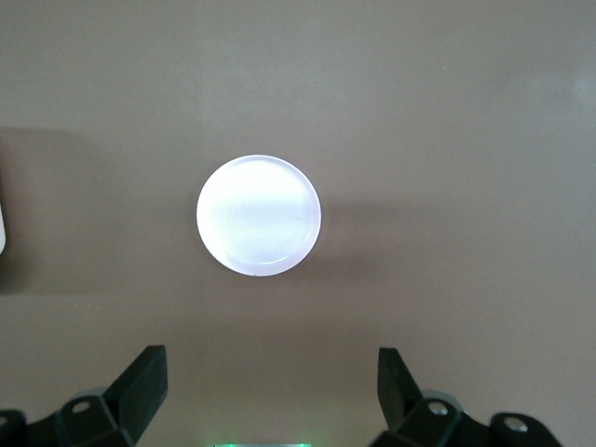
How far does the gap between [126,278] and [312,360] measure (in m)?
0.337

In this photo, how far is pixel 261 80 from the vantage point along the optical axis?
1.681 feet

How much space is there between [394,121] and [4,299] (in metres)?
0.679

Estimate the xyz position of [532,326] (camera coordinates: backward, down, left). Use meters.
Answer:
(-0.611, 0.174, -0.397)

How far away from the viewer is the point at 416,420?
10.2cm

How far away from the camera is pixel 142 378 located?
12.5 cm

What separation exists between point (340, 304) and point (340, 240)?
0.110m

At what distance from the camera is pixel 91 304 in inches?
23.04

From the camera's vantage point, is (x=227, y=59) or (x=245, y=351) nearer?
(x=227, y=59)

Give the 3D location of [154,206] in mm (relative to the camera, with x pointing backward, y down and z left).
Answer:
(-550, -29, 224)

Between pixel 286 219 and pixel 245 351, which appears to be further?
pixel 245 351

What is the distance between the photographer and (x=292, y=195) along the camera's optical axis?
549 mm

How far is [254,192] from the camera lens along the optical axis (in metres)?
0.547

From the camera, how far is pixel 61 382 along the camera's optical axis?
61.6 centimetres

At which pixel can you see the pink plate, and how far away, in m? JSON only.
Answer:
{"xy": [259, 214], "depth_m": 0.555}

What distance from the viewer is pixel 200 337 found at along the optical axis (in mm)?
602

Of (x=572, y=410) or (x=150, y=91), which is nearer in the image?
(x=150, y=91)

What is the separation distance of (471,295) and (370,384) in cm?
23.1
